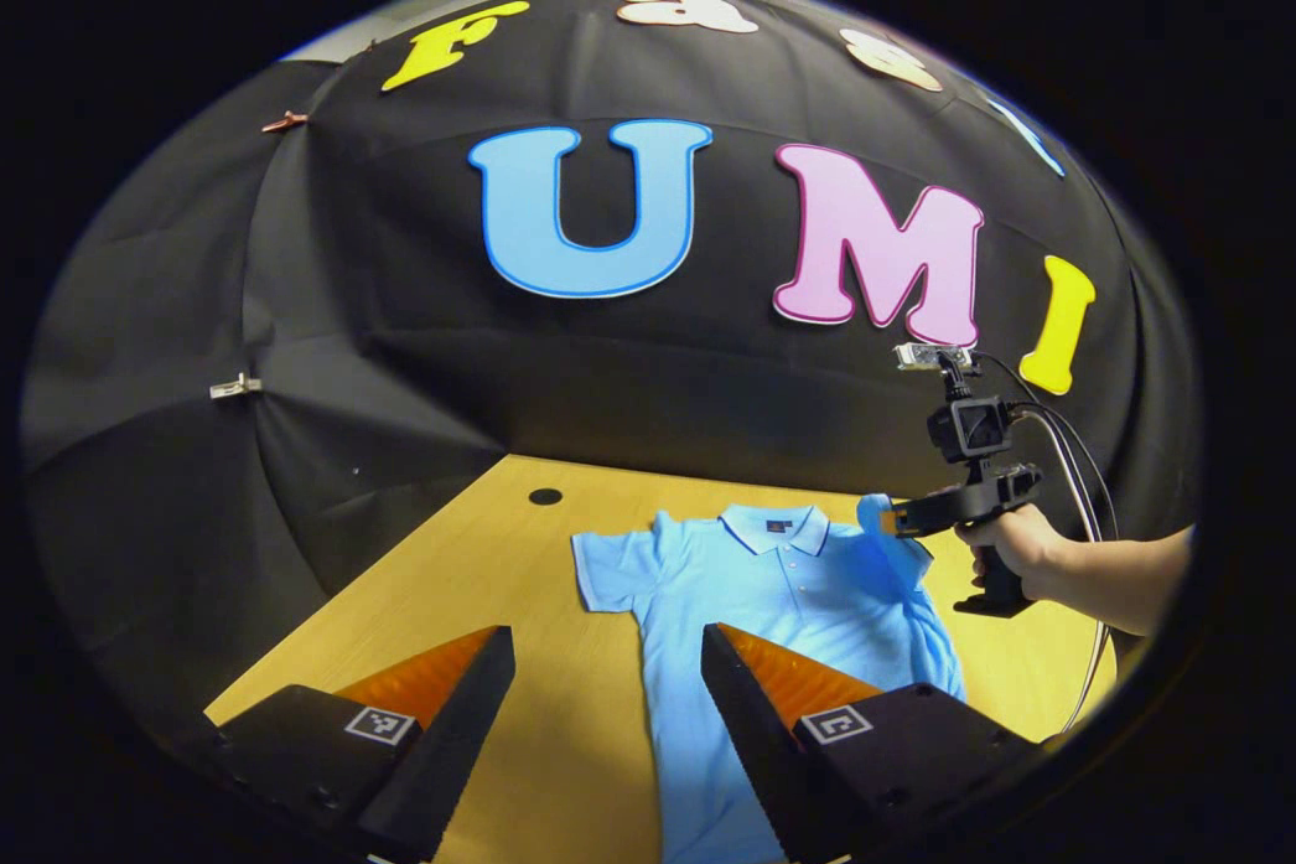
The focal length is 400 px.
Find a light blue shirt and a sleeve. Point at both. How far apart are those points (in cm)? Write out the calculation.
Light blue shirt: at (772, 572), depth ≈ 45.8 cm
Sleeve: at (617, 565), depth ≈ 47.3 cm
Difference across the image ≈ 19.5 cm
Depth difference = 47.3 - 45.8 = 1.5 cm
Distance = √(difference across the image² + depth difference²) = √(19.5² + 1.5²) = 19.6 cm
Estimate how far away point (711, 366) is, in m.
0.537
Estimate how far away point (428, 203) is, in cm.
44.7
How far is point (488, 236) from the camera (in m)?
0.465
